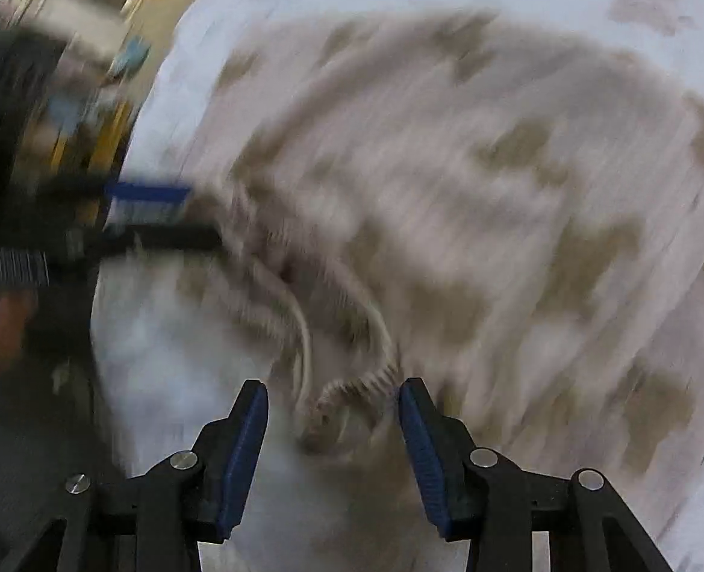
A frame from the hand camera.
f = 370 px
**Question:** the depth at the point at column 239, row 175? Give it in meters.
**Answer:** 0.195 meters

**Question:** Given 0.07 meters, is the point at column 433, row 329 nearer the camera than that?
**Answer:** Nope

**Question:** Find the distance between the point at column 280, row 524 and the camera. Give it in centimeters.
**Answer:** 16.3 centimeters

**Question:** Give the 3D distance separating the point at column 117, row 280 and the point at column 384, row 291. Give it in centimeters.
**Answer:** 24.4 centimeters

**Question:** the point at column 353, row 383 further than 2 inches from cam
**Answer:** Yep

